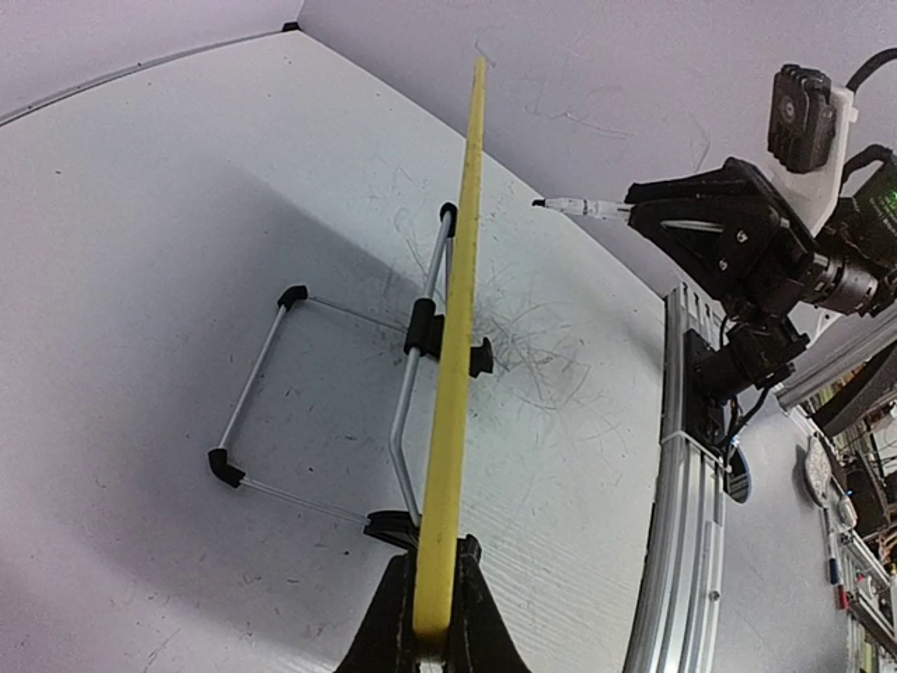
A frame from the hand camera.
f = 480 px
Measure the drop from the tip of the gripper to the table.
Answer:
18.6 cm.
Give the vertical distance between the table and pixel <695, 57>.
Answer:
28.8 cm.
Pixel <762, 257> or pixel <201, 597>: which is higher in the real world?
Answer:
Pixel <762, 257>.
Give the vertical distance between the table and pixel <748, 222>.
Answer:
23.9 cm.
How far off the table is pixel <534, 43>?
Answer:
16.3 cm.
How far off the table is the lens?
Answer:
27.9 cm.
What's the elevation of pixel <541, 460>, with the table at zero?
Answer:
0.0 cm.
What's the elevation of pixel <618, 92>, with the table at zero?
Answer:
17.9 cm.
